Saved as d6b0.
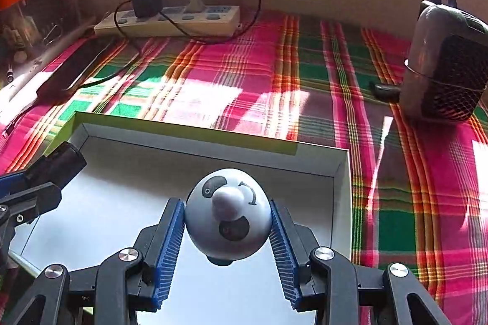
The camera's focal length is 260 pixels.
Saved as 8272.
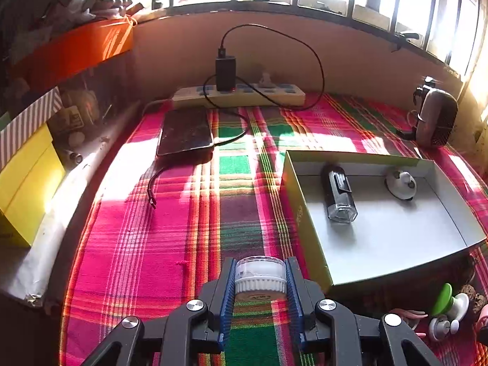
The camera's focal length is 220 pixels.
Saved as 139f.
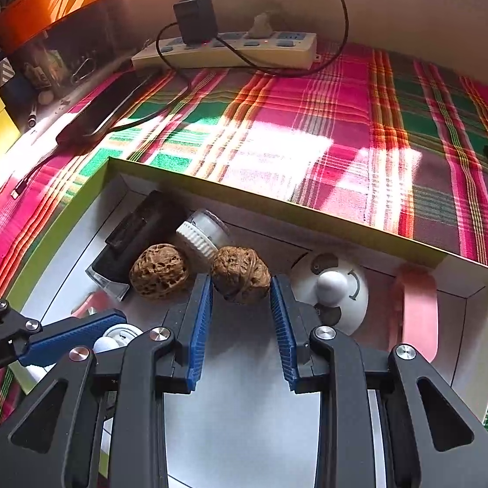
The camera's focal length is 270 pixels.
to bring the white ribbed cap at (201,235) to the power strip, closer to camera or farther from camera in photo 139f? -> farther
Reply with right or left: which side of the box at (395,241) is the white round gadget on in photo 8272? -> left
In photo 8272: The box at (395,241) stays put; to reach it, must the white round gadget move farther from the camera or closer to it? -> farther
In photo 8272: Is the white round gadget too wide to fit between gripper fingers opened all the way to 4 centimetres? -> nope
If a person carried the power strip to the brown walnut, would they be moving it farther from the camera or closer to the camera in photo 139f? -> closer
